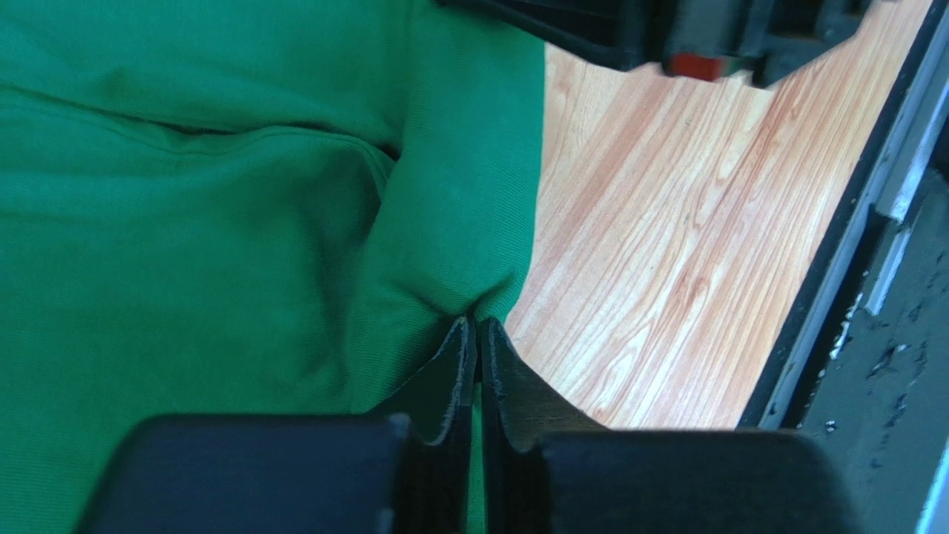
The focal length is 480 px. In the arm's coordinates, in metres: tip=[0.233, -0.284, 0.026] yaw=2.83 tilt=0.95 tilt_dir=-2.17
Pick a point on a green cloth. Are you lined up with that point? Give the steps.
Green cloth: at (271, 153)
Where the gripper would land, going straight down: (457, 327)
Error right in the image ≈ -0.061 m
Error up in the image ≈ 0.053 m
Image right, in the arm's axes = (cos(yaw), sin(yaw)) = (cos(2.83), sin(2.83)) = (-0.952, 0.307)
Image up, in the arm's axes = (-sin(yaw), cos(yaw)) = (-0.307, -0.952)
Move = error right × image right + error up × image up = -0.061 × (-0.952, 0.307) + 0.053 × (-0.307, -0.952) = (0.042, -0.069) m
Target = tip + move = (0.233, -0.284) + (0.042, -0.069) = (0.275, -0.353) m
Length of the move = √(0.042² + (-0.069)²) = 0.081 m
Lined up (within 0.02 m)? 0.081 ≥ 0.02, so no
